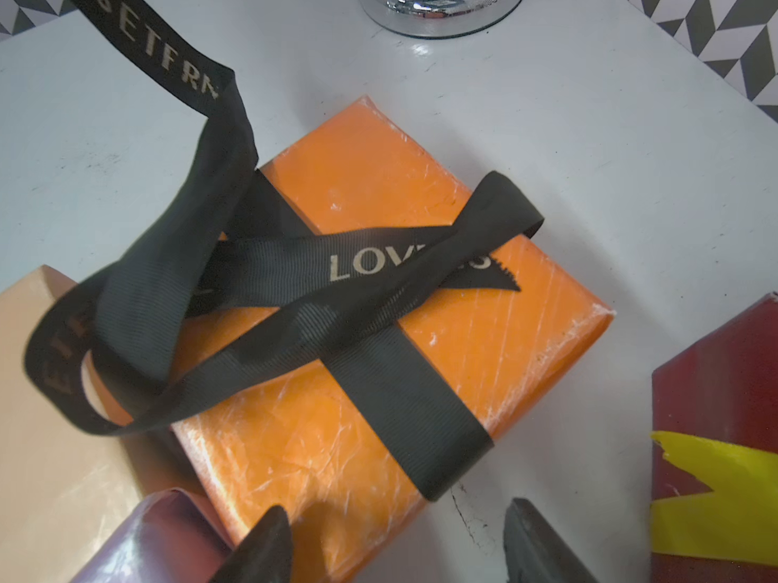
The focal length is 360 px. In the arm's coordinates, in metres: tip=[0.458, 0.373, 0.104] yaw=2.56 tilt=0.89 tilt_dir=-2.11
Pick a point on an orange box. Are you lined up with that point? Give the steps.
Orange box: pixel (325, 447)
Where the gripper would land, going straight down: (367, 517)
Gap right in the image ~ -0.012 m
Gap up in the image ~ 0.017 m
Image right, in the arm's axes = (cos(yaw), sin(yaw)) = (cos(2.56), sin(2.56)) = (-0.836, 0.549)
Image up, in the arm's axes = (-sin(yaw), cos(yaw)) = (-0.549, -0.836)
Move = gap right * image right + gap up * image up = -0.012 * (-0.836, 0.549) + 0.017 * (-0.549, -0.836) = (0.001, -0.021) m
Target = tip + move = (0.458, 0.373) + (0.001, -0.021) = (0.459, 0.352) m
Distance to move = sqrt(0.001**2 + (-0.021)**2) = 0.021 m
Lined up (within 0.02 m)? 0.021 >= 0.02, so no
